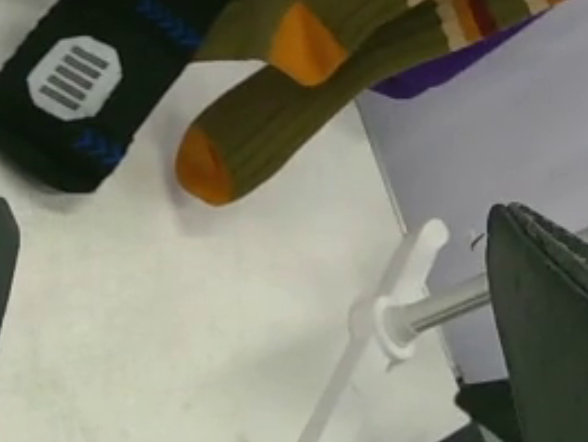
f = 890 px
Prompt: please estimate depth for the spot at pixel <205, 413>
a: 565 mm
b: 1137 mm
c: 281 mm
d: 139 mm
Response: a

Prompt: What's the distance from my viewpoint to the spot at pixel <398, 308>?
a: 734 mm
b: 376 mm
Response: a

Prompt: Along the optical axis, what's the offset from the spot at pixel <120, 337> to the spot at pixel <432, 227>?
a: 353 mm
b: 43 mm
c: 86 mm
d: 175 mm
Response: a

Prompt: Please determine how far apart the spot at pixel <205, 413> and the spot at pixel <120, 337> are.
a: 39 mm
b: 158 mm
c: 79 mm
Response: c

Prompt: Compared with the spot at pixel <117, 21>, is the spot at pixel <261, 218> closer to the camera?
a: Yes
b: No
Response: b

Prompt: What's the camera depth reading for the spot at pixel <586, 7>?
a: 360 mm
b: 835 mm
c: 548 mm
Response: b

